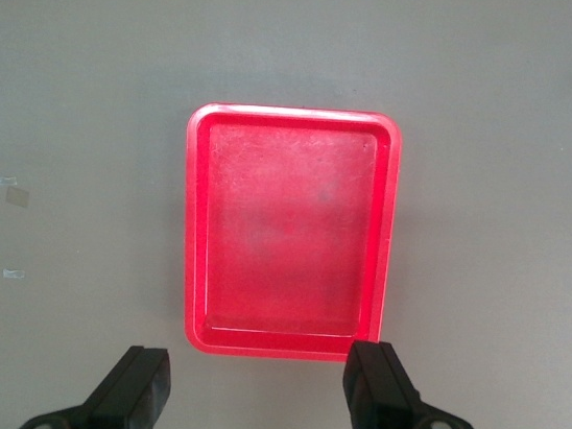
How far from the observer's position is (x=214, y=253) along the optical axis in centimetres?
55.5

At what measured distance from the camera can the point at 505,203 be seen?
536 mm

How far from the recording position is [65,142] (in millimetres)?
534

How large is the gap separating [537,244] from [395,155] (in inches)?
9.50

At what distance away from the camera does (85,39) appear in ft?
1.678

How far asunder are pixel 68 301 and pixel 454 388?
57.6 cm

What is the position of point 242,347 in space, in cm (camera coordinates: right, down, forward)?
(-5.9, 18.1, 54.7)

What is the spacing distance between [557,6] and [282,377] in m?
0.603

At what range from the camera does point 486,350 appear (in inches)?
22.55

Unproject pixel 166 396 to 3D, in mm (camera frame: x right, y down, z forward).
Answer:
(-55, 83, 183)

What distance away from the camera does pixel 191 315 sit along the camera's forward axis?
0.543 meters

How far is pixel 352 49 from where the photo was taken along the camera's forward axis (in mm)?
507

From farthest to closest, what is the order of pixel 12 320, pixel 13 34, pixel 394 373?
pixel 12 320, pixel 13 34, pixel 394 373

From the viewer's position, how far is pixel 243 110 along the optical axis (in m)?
0.497

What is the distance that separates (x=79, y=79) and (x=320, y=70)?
0.309 metres

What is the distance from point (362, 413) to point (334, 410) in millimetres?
484

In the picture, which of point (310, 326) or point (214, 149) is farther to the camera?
point (310, 326)

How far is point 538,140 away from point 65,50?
2.026 feet

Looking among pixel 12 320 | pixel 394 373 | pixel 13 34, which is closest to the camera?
pixel 394 373

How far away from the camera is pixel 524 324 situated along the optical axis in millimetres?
565

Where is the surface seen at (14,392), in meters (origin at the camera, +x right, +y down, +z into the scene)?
(-0.412, 0.270, 0.600)

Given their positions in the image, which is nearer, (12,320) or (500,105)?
(500,105)

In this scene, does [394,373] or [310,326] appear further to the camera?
[310,326]
